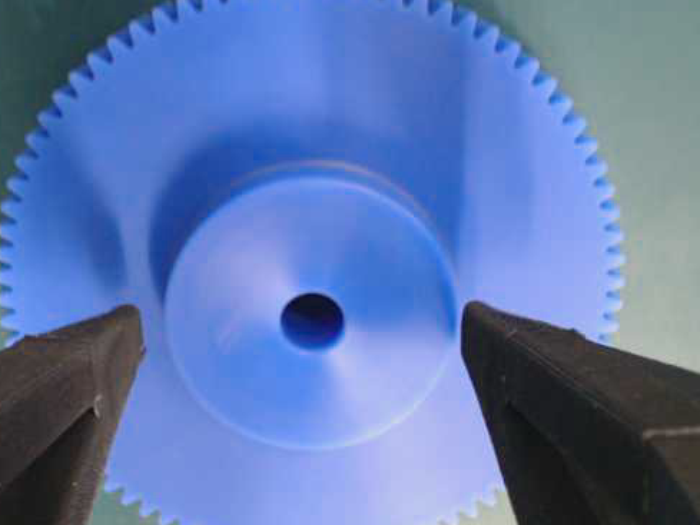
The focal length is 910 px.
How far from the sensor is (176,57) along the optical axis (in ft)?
0.56

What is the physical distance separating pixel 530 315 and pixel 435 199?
1.27 inches

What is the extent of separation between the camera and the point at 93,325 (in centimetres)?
14.6

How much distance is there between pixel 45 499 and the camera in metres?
0.13

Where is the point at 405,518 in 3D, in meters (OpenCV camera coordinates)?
(0.012, 0.057, 0.203)

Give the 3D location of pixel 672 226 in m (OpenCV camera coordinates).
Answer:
(0.070, -0.008, 0.198)

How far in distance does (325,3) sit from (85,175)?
0.185 feet

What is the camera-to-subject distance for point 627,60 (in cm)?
18.6

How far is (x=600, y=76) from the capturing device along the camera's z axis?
18.7 centimetres

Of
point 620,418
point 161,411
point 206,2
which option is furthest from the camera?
point 161,411

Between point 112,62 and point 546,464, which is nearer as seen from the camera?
point 546,464

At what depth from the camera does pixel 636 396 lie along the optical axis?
0.11m

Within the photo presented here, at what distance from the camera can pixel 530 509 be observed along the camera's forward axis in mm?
132

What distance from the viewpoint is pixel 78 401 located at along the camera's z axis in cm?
13.4

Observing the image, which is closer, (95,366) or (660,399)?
(660,399)

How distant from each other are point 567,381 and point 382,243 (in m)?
0.07

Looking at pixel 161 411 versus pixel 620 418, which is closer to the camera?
pixel 620 418

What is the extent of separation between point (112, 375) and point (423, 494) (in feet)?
0.27

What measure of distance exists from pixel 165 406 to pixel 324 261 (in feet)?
0.16

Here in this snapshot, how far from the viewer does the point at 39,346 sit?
133 millimetres

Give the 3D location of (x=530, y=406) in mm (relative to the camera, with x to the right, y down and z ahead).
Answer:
(25, 20, 128)

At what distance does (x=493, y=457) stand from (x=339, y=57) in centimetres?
9.2

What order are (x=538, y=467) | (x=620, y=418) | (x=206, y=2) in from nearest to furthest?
(x=620, y=418) → (x=538, y=467) → (x=206, y=2)
